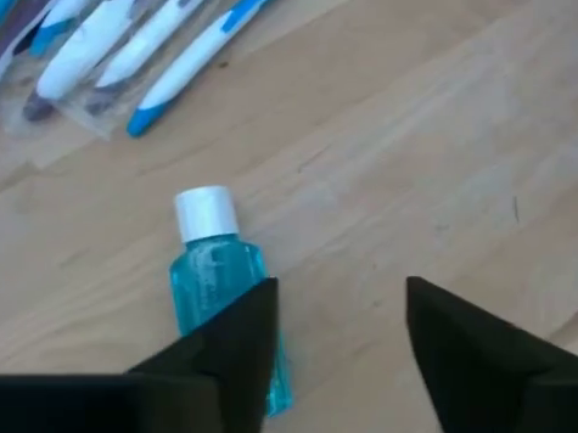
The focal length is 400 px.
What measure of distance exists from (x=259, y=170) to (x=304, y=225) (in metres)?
0.032

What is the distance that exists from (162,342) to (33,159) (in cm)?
9.4

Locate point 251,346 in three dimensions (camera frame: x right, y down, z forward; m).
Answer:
(-0.007, 0.024, 0.073)

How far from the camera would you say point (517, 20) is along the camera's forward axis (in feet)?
0.667

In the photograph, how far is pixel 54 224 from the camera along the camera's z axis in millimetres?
167

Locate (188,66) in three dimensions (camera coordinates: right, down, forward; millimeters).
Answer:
(-44, -66, 176)

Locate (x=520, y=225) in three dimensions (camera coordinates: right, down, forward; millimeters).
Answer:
(113, 4, 187)

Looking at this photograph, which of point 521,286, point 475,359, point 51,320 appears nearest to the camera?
point 475,359

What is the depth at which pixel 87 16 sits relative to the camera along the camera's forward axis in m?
0.174

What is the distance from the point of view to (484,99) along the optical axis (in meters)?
0.195

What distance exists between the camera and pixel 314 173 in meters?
0.181

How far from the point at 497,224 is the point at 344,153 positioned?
81 millimetres

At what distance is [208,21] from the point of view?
0.182 m

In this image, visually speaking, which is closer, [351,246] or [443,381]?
[443,381]

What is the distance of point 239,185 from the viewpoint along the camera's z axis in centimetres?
17.7

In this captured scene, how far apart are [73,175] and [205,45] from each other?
0.264 ft

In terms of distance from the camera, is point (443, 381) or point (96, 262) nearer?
point (443, 381)

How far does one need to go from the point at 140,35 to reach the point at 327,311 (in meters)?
0.146

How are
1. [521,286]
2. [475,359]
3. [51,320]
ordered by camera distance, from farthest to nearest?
1. [521,286]
2. [51,320]
3. [475,359]

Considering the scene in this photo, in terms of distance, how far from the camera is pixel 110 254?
0.550ft

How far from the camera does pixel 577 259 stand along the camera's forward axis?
0.188 metres

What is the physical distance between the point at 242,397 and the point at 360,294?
11.4cm
